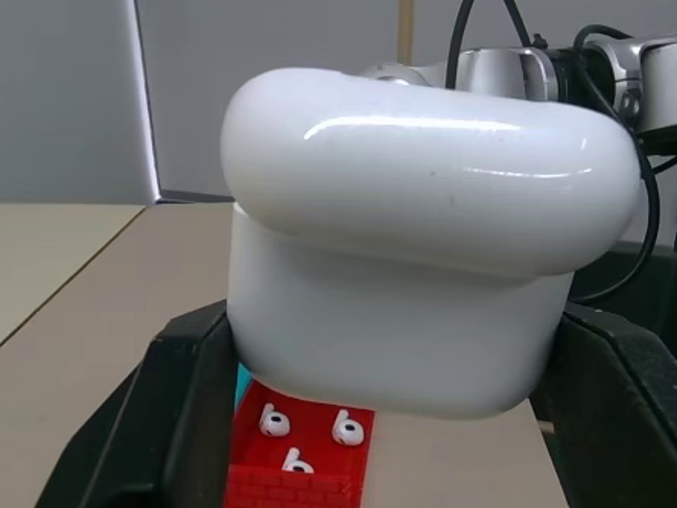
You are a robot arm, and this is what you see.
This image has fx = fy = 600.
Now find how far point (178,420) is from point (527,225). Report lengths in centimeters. about 4.5 centimeters
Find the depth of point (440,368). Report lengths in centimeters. about 8.7 centimeters
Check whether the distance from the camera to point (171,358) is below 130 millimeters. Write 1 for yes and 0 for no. 1
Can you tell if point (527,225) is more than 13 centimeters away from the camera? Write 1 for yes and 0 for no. 0
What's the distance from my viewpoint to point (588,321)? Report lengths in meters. about 0.084 meters
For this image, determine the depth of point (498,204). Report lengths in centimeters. about 6.9 centimeters
